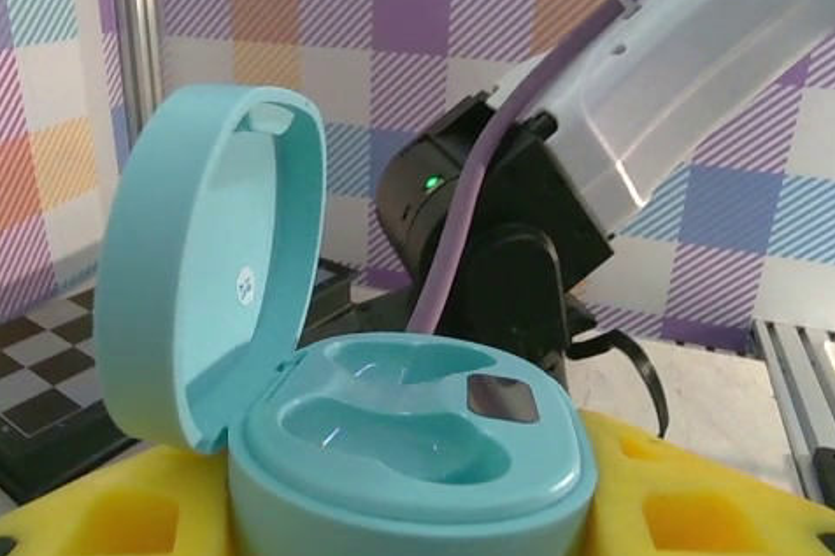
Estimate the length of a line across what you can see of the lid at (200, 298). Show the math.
Actual span ≈ 3.5 cm
Edge pixels: (172, 444), (243, 86)
Apparent span = √((243 - 172)² + (444 - 86)²) = 365 px
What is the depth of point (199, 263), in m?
0.08
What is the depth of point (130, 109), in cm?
85.7
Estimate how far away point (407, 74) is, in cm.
76.7
